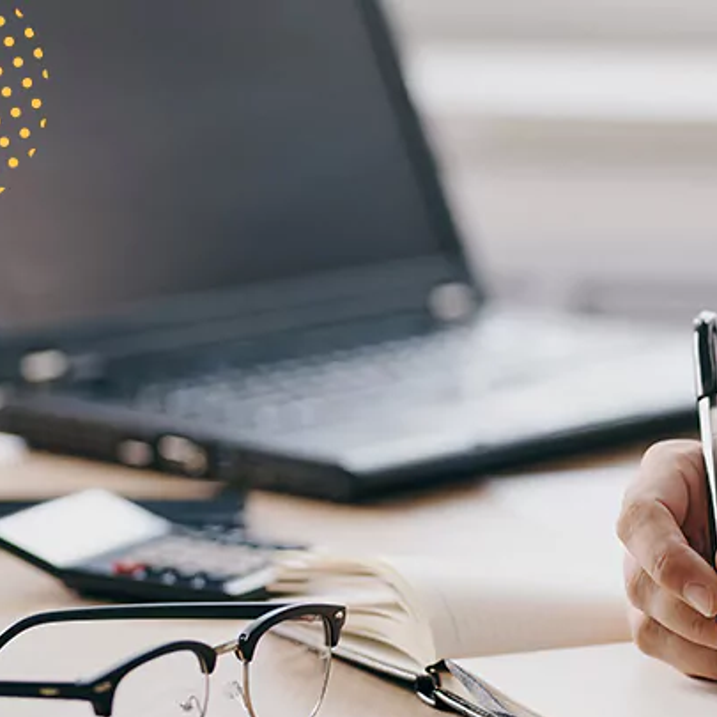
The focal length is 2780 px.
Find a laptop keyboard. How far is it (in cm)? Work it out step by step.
Location: (372, 376)
Opposite edges: (131, 404), (631, 344)
Apparent span = √((631 - 131)² + (404 - 344)²) = 504 px
Actual span ≈ 25.3 cm
Distance from the camera = focal length · actual span / apparent span = 2780 · 25.3 / 504 = 139.6 cm
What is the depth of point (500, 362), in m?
1.425
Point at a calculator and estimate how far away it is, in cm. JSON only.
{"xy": [137, 551], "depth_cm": 116.0}
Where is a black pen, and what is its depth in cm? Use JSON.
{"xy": [716, 461], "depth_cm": 103.2}
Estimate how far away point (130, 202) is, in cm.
139.3
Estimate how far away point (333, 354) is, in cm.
143.6
